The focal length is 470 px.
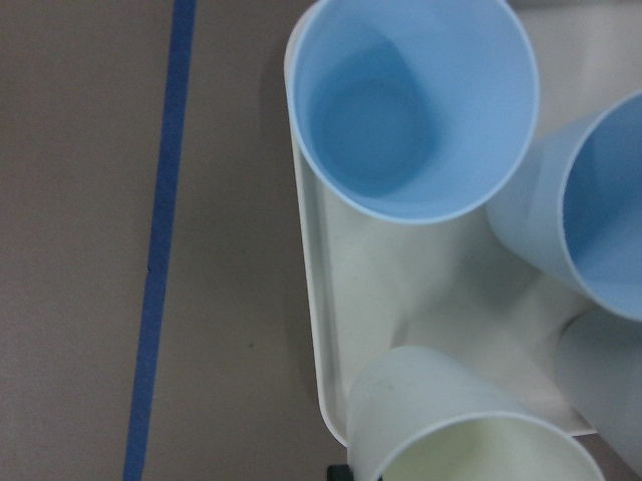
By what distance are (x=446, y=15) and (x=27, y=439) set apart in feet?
0.88

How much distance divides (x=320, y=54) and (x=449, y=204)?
0.228 feet

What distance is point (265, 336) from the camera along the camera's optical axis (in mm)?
233

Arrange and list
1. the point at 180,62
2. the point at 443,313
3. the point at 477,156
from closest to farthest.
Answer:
the point at 477,156
the point at 180,62
the point at 443,313

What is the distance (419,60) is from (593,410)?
0.17 metres

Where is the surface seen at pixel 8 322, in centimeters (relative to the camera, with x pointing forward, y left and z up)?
(22.4, 15.1, -3.8)

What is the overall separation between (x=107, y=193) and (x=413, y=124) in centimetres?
14.8

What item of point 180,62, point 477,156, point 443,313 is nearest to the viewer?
point 477,156

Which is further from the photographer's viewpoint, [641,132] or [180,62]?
[180,62]

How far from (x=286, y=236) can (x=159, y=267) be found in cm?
6.3

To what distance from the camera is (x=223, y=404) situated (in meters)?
0.23

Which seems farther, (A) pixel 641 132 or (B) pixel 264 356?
(B) pixel 264 356

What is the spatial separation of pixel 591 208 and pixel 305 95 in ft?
0.51

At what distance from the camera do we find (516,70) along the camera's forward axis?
14.8cm

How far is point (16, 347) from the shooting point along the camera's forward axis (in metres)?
0.23

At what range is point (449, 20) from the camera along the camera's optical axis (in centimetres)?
15.7

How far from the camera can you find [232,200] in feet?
0.74

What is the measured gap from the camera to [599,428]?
0.677 ft

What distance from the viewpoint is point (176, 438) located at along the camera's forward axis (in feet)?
0.77

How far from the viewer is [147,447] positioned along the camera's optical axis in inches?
9.27

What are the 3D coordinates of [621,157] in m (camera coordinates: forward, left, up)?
(0.203, -0.131, 0.037)

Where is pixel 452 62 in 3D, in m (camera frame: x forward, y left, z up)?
(0.175, -0.049, 0.068)

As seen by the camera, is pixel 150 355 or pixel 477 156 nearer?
pixel 477 156
